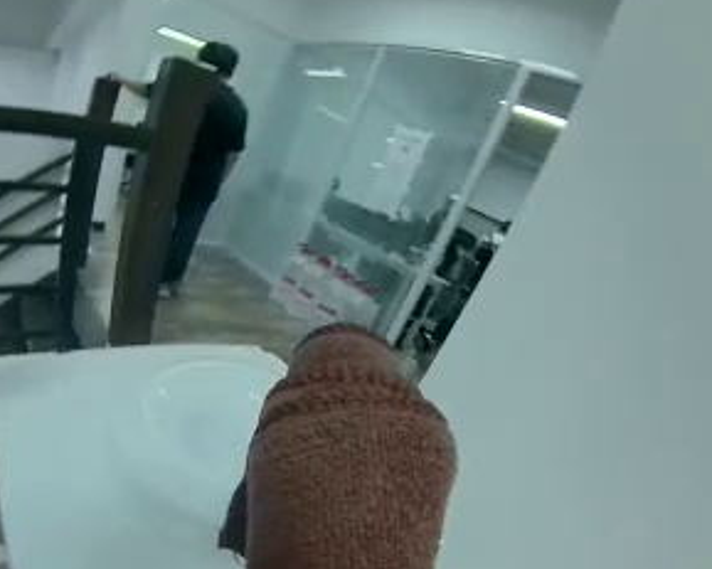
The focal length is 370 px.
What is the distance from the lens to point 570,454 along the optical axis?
33.3 centimetres

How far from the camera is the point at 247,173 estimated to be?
4.193 meters

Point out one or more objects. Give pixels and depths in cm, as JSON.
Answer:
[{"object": "person", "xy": [218, 119], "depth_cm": 211.9}, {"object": "cloth", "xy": [351, 503], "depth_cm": 6.3}]

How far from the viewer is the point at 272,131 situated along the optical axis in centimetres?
401.2

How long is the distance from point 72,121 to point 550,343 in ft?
4.341

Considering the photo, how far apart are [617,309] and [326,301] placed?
264.4cm

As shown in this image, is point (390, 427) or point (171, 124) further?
point (171, 124)

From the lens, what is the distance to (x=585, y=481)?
316 millimetres

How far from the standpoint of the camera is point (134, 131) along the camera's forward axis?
113.5 cm

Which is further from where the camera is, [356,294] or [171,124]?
[356,294]

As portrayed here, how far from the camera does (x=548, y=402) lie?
0.360 m

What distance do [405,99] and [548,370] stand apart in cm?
309.0

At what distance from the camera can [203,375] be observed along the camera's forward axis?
289 millimetres

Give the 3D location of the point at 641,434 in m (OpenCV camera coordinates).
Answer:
(0.280, 0.120, 0.297)

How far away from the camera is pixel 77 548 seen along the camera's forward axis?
0.401 feet

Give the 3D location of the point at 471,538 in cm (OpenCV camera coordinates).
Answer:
(15.1, 29.3, 37.0)

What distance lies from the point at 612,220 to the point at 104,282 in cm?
280.4

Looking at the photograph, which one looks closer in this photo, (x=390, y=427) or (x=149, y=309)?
(x=390, y=427)
